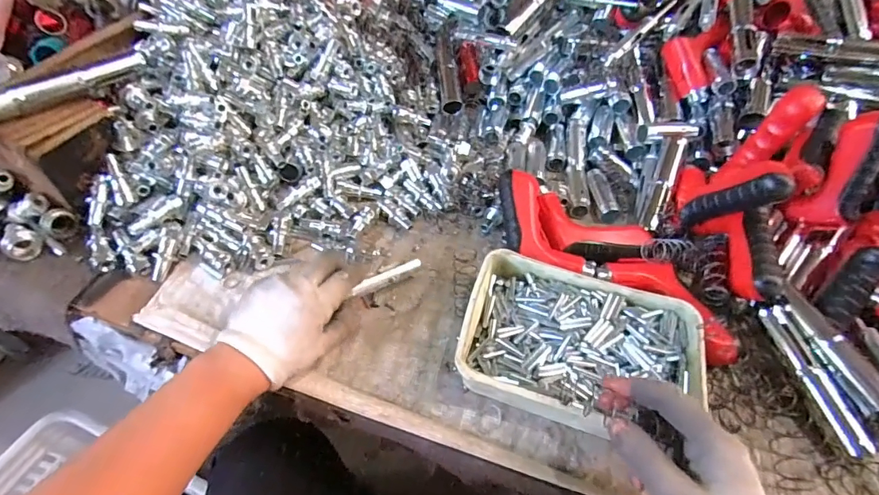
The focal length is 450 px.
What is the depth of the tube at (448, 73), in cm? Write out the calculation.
Edge pixels: (444, 31), (452, 114)
Actual size ~ 11.4 cm
Size in pixels = sqrt((452 - 444)**2 + (114 - 31)**2) = 83 px
Distance = focal length * actual size / size in pixels = 450 * 11.4 / 83 = 61.8 cm
